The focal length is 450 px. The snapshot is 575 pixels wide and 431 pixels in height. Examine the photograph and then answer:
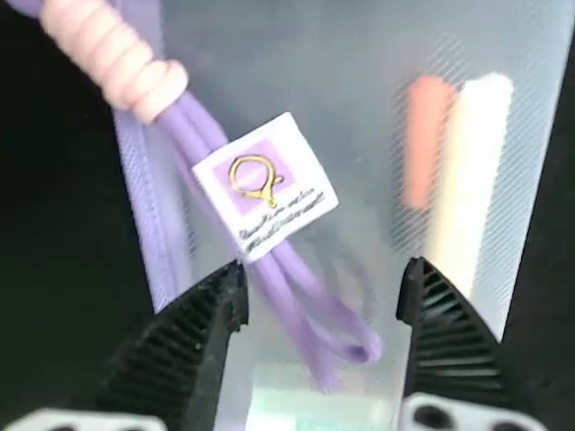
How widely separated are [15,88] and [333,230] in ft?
0.395

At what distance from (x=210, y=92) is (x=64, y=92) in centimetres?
4.8

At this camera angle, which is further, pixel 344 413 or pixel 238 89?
pixel 344 413

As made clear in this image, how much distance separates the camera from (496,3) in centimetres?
14.1

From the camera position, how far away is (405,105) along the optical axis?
15.3cm

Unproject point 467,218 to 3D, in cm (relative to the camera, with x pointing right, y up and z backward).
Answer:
(6.9, -0.1, -17.2)

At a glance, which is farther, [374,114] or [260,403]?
[260,403]

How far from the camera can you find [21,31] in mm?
139

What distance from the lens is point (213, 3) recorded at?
13.8 centimetres

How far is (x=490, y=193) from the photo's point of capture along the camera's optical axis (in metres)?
0.168

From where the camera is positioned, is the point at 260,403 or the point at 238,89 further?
the point at 260,403

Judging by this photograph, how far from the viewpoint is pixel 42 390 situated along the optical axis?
0.202 m

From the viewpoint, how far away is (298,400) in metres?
0.210

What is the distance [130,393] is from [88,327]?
11.2 centimetres

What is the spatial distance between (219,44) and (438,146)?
0.272ft

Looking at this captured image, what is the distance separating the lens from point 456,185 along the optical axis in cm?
16.6

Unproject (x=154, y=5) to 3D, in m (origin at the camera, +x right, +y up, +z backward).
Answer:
(-0.041, 0.065, -0.138)

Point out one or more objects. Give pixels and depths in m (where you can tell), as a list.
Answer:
- orange stick (425, 140): 0.159 m
- purple cord (276, 271)
- pink coil (117, 60)
- white stick (477, 173): 0.164 m
- small square tag (264, 187)
